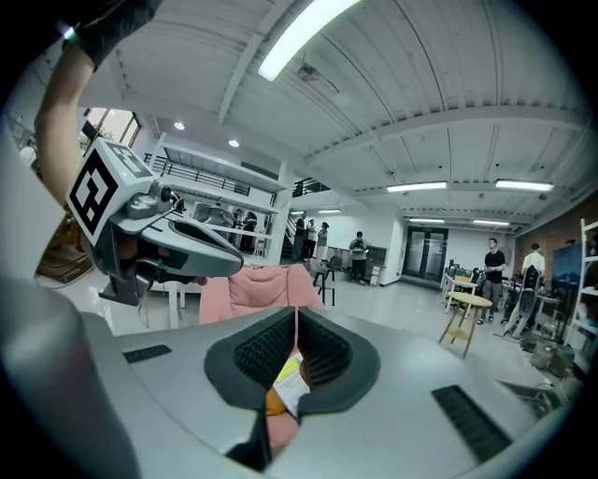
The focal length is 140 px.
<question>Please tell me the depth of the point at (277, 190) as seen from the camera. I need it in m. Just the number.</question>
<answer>2.47</answer>
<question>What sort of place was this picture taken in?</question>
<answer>It was taken indoors in a large, open workspace with a high ceiling, long lights and several people standing around.</answer>
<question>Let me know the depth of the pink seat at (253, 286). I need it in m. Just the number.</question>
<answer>0.71</answer>
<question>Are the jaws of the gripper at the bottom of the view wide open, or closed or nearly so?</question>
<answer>Closed or nearly so</answer>
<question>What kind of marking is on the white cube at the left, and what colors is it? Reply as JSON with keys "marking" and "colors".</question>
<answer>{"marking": "square, blocky fiducial-style pattern", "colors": ["black", "white"]}</answer>
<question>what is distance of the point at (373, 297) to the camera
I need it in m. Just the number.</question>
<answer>2.99</answer>
